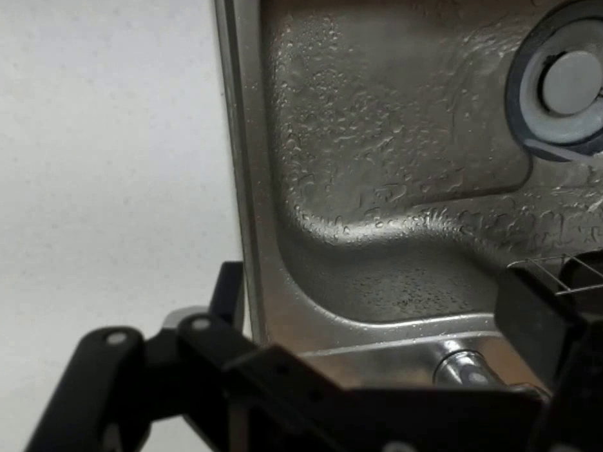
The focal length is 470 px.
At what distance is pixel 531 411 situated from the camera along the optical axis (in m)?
0.091

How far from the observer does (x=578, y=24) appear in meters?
0.556

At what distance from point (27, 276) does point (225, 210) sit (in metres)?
0.152

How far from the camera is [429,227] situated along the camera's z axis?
1.930ft

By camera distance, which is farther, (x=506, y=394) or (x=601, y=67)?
(x=601, y=67)

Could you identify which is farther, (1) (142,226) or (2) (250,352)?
(1) (142,226)

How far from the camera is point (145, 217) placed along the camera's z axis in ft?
1.100

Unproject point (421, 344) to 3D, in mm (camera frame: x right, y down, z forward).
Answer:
(107, 107, 429)

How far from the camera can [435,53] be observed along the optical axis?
20.62 inches

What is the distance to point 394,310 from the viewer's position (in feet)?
1.463

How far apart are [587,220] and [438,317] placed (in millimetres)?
333

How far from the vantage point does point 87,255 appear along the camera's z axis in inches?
13.34

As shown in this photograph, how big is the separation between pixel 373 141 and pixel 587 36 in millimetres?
282

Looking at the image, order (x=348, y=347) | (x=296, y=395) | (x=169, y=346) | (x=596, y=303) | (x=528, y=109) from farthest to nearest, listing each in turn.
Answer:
(x=528, y=109), (x=596, y=303), (x=348, y=347), (x=169, y=346), (x=296, y=395)

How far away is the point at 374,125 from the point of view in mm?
535

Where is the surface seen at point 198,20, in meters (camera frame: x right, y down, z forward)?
(-0.065, -0.130, 0.297)

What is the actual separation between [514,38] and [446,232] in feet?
0.765

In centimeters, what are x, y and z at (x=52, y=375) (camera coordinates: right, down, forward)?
(-19.9, 12.0, 37.0)

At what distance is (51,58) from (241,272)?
23.7cm

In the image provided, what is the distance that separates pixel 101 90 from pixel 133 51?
0.032 m

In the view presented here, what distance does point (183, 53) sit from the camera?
0.302 metres

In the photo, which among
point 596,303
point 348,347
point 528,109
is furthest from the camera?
point 528,109

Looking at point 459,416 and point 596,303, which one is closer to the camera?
point 459,416
